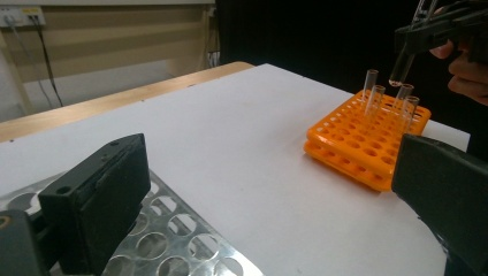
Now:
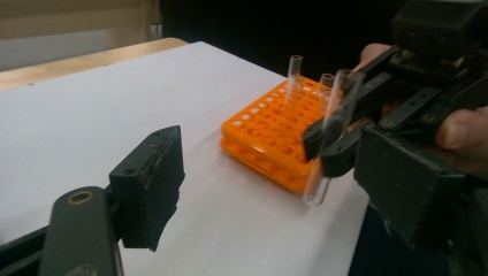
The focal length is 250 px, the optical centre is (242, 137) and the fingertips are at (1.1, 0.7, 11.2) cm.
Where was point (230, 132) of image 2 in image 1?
[316, 137]
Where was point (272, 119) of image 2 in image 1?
[352, 125]
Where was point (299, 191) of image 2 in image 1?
[385, 190]
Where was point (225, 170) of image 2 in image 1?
[309, 172]
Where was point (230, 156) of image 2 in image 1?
[314, 159]
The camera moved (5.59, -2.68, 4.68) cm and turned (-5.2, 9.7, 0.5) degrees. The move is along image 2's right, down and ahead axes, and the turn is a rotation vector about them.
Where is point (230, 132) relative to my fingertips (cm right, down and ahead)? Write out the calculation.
In image 1: (316, 137)
Lens distortion: small
Corrected for the turn = (316, 137) rotated by (5.2, -9.7, -0.5) degrees = (272, 114)
Disparity in x = 272 − 230 = 42 px
Pixels from centre = 272 − 242 = 30 px
Depth = (focal length × move right − pixels from centre × move ahead) / disparity = (250 × 5.59 − 30 × 4.68) / 42 = (1397.5 − 140.4) / 42 = 1257.1 / 42 = 29.9 cm
Right of the camera = (x − centre x) × depth / focal length = (230 − 242) × 29.9 / 250 = -1.4 cm
Down from the camera = (y − centre y) × depth / focal length = (132 − 137) × 29.9 / 250 = -0.6 cm
From the fingertips = (right, down, depth) − fingertips = (-1.4, -0.6, 29.9) − (1.1, 0.7, 11.2) = (-2.5, -1.3, 18.7) cm
Between the fingers? no
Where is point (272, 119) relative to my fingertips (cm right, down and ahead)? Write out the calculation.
In image 1: (352, 125)
Lens distortion: small
Corrected for the turn = (352, 125) rotated by (5.2, -9.7, -0.5) degrees = (305, 103)
Disparity in x = 305 − 272 = 33 px
Pixels from centre = 305 − 242 = 63 px
Depth = (focal length × move right − pixels from centre × move ahead) / disparity = (250 × 5.59 − 63 × 4.68) / 33 = (1397.5 − 294.84) / 33 = 1102.66 / 33 = 33.4 cm
Right of the camera = (x − centre x) × depth / focal length = (272 − 242) × 33.4 / 250 = 4.0 cm
Down from the camera = (y − centre y) × depth / focal length = (119 − 137) × 33.4 / 250 = -2.4 cm
From the fingertips = (right, down, depth) − fingertips = (4.0, -2.4, 33.4) − (1.1, 0.7, 11.2) = (2.9, -3.1, 22.2) cm
Between the fingers? no
